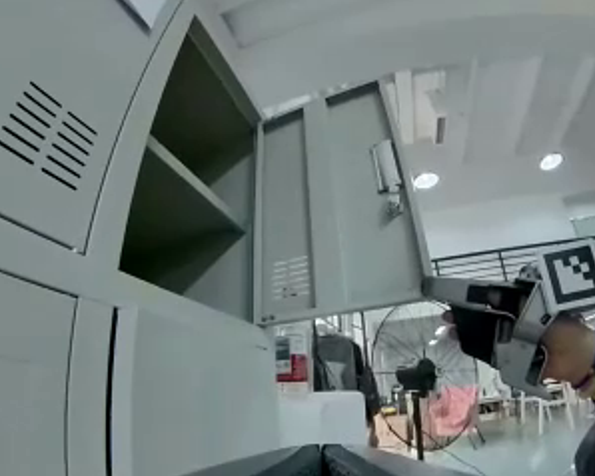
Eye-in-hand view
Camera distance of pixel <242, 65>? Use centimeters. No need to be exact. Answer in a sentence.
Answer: Along the camera's viewing axis, pixel <242, 65> is 145cm out.
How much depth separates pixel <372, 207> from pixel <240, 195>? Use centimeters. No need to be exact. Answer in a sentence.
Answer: The depth gap between pixel <372, 207> and the farther pixel <240, 195> is 14cm.
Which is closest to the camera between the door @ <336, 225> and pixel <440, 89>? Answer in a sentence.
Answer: Of the two, the door @ <336, 225> and pixel <440, 89>, the one nearest the camera is the door @ <336, 225>.
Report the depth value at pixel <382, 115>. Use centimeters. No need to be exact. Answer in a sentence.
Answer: Looking through the camera, pixel <382, 115> is about 53cm away.
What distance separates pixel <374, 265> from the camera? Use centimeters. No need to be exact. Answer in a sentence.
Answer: Looking through the camera, pixel <374, 265> is about 41cm away.
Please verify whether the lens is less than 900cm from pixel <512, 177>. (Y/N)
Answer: Y
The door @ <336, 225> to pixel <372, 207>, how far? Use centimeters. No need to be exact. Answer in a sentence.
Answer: A straight line from the door @ <336, 225> to pixel <372, 207> would be 6cm long.
